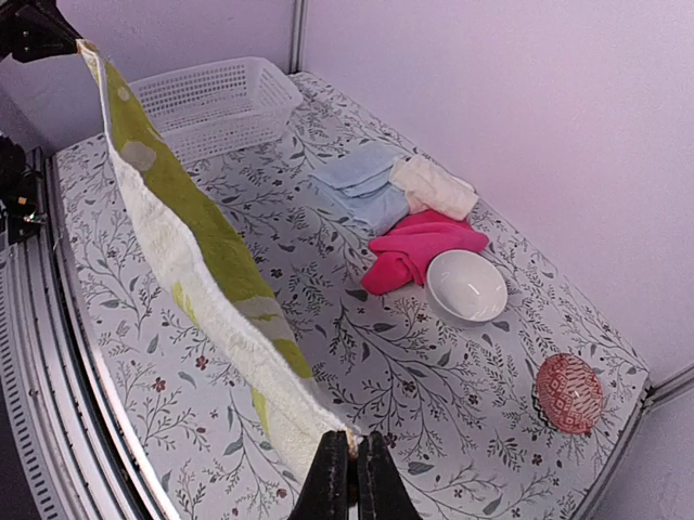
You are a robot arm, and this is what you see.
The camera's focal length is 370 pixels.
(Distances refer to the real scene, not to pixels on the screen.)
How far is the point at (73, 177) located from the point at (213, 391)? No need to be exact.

21 in

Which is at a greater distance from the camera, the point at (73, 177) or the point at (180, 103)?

the point at (180, 103)

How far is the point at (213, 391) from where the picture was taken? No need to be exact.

16 in

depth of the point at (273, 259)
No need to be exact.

21 in

